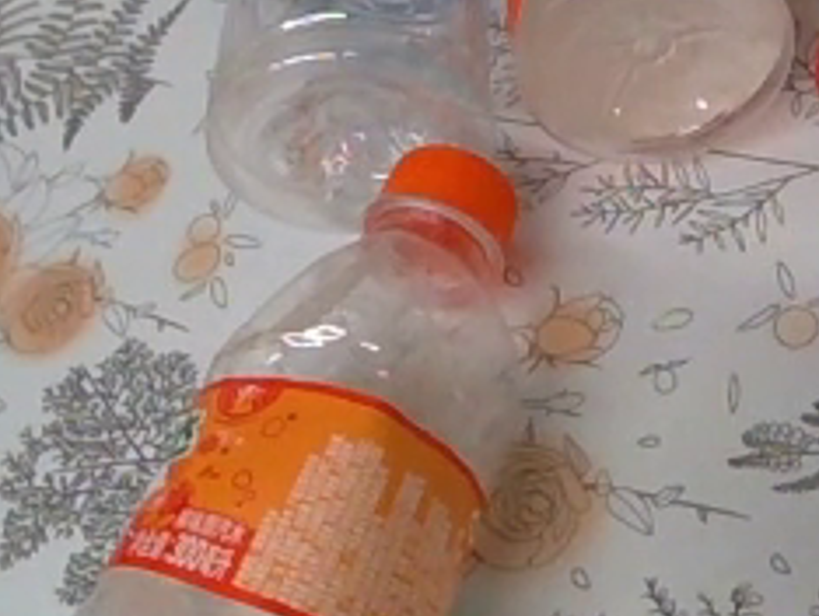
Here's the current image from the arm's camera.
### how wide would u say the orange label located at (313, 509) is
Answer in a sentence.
The real-world width of the orange label located at (313, 509) is close to 5.3 cm.

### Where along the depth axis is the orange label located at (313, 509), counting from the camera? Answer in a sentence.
The range from the camera to the orange label located at (313, 509) is 22.8 cm.

